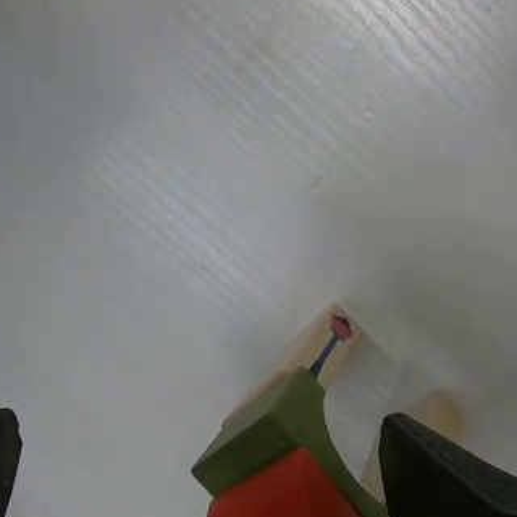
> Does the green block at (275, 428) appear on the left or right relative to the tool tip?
Relative to the end effector, the green block at (275, 428) falls on the right.
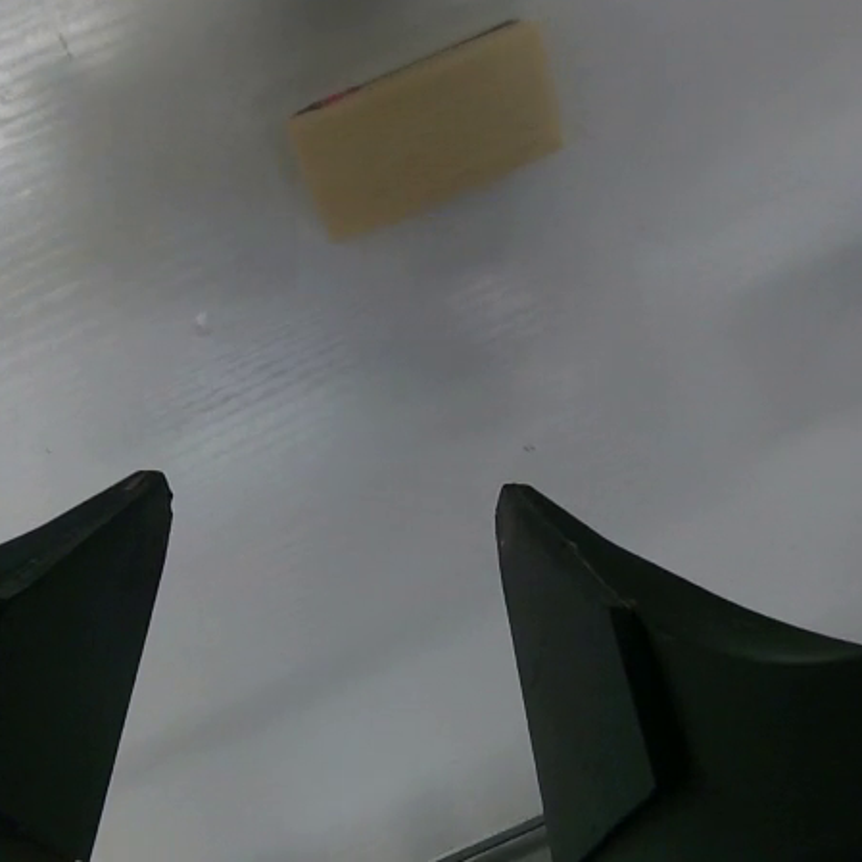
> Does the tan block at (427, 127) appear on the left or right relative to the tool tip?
Relative to the end effector, the tan block at (427, 127) falls on the right.
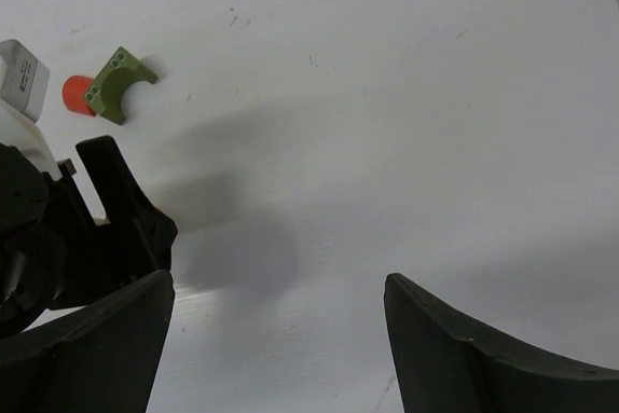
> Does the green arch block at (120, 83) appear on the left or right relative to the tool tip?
Relative to the end effector, the green arch block at (120, 83) falls on the left.
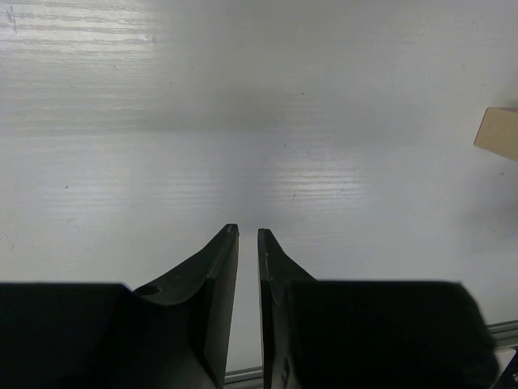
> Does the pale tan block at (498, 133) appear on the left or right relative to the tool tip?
Relative to the end effector, the pale tan block at (498, 133) falls on the right.
